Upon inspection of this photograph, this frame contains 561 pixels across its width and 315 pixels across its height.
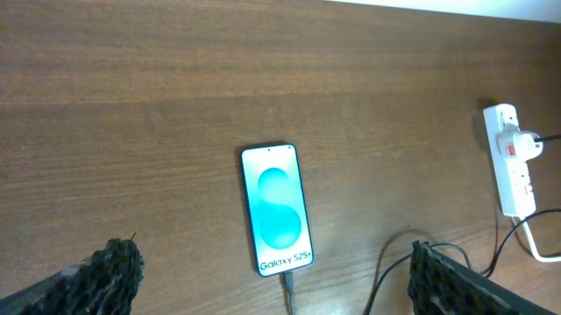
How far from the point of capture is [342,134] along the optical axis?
0.42m

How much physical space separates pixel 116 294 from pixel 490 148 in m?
0.64

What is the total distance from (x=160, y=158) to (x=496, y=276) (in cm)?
58.7

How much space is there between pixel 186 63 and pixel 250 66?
8.2 cm

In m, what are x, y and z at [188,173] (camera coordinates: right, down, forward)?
(-0.110, 0.018, 0.336)

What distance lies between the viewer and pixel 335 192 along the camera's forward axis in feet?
1.32

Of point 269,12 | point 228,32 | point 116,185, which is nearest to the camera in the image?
point 116,185

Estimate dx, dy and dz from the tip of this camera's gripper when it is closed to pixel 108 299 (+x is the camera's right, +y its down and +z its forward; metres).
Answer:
(-0.047, 0.006, -0.016)

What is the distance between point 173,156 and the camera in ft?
1.09

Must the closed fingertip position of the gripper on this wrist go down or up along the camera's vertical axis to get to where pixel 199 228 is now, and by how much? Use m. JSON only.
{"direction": "down", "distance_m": 0.049}

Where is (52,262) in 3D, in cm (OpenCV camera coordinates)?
(-22.7, 10.4, 27.9)

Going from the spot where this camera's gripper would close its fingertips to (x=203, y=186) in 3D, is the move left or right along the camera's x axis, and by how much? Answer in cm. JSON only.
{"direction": "left", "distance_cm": 9.1}

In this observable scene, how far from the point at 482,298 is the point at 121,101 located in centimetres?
35.6

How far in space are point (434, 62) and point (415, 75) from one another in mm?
60

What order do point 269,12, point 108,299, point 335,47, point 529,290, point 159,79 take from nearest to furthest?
point 108,299 → point 159,79 → point 269,12 → point 335,47 → point 529,290

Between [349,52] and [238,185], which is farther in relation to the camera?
[349,52]

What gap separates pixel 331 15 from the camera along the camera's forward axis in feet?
1.45

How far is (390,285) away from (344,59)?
1.140 feet

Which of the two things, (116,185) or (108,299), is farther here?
(116,185)

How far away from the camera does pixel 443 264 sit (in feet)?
0.26

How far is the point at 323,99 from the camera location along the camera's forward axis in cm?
41.8

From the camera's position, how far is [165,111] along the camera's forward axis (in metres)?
0.34

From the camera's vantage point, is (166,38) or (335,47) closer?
(166,38)

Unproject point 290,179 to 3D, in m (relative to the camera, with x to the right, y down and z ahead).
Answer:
(0.012, 0.028, 0.370)

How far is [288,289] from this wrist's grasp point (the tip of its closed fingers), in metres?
0.29

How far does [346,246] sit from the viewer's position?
0.40 m

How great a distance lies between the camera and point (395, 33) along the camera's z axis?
1.599 feet
